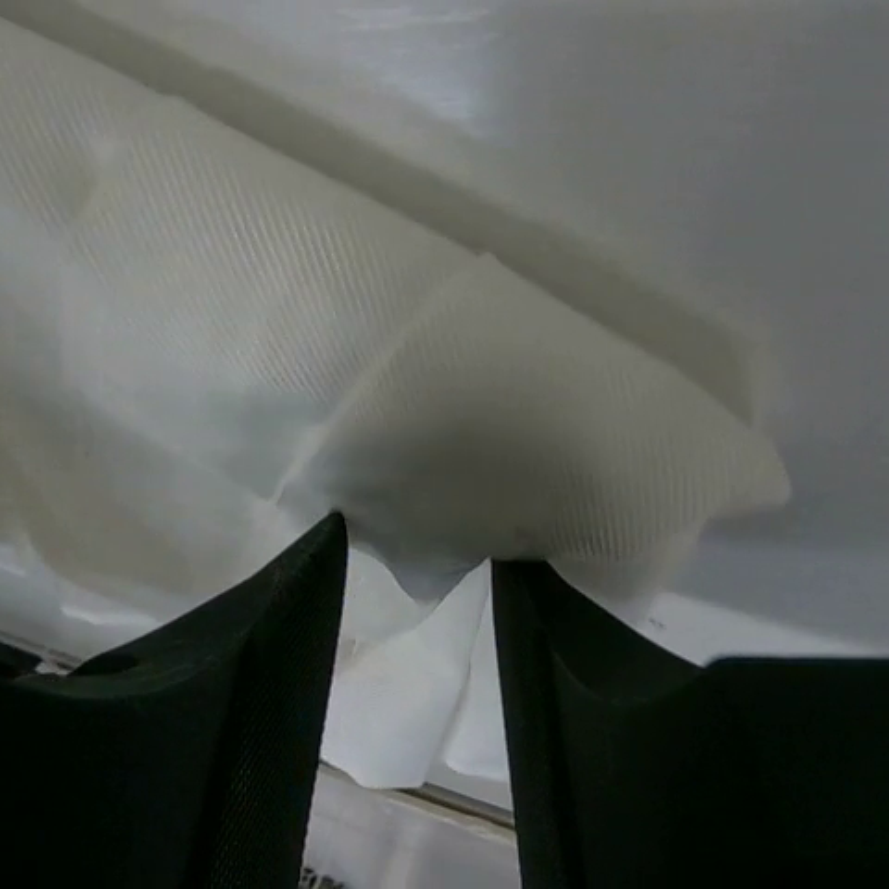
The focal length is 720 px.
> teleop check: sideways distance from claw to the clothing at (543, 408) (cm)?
I need to move sideways to line up with the clothing at (543, 408), and the move is 2.1 centimetres to the right.
